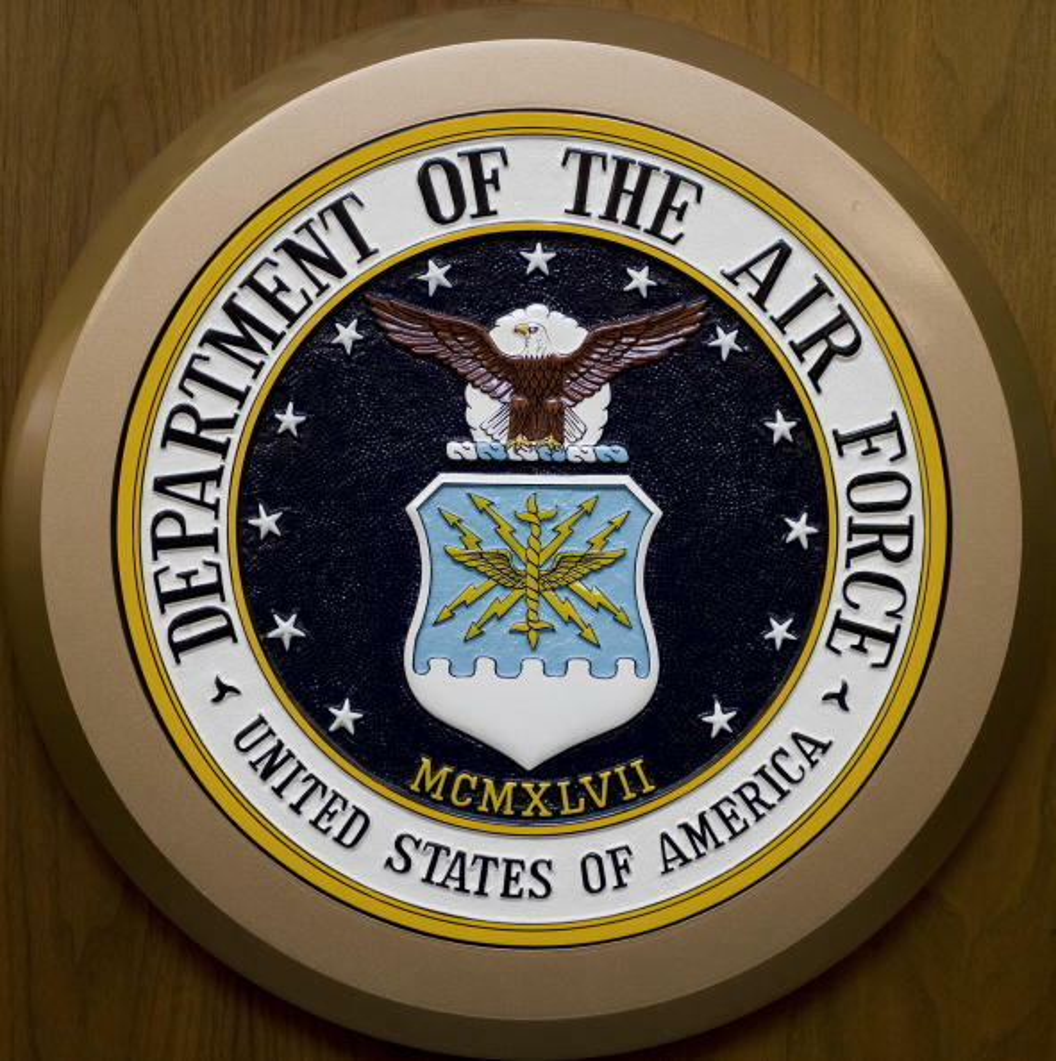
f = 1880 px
teleop here, will the navy blue inner circle fit between the pads at 21 cm open? (yes/no) No.
Before I pick it up, is the shield wider than 29 cm? (yes/no) No.
please estimate depth for the navy blue inner circle
Tell me briefly. Close to 111.5 cm.
